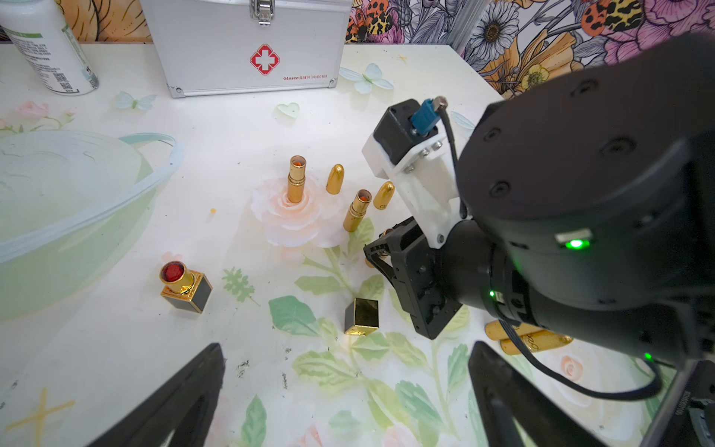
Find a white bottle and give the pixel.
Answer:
(46, 46)

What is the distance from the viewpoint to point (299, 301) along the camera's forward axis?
0.828 ft

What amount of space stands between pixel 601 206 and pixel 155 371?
0.282 meters

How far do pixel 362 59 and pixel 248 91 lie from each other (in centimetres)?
27.1

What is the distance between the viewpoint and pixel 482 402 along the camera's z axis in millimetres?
90

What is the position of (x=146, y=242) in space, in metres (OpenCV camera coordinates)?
(-0.199, 0.024, 0.246)

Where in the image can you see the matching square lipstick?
(186, 287)

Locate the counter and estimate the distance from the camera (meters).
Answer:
(97, 348), 0.197 meters

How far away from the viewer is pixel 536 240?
7.9 centimetres

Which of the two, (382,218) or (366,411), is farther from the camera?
(382,218)

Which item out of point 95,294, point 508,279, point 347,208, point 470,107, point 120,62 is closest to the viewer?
point 508,279

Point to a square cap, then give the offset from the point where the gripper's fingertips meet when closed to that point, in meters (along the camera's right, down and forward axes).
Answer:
[362, 317], offset (0.011, 0.034, 0.128)

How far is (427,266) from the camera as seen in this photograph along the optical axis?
0.577 feet

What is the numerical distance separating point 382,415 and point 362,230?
6.95 inches

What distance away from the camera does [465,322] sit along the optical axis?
0.285 metres

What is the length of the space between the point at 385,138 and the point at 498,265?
0.105 m

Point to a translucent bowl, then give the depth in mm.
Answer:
(69,216), 241 mm

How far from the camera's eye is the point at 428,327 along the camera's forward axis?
17.7cm

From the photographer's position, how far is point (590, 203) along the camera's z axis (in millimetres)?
67

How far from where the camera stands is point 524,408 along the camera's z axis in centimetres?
7.0

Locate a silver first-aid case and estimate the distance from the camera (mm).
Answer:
(247, 46), 338 mm

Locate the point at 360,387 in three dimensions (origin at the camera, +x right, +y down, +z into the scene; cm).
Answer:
(1.0, 14.6, 22.8)

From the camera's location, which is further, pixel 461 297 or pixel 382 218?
pixel 382 218
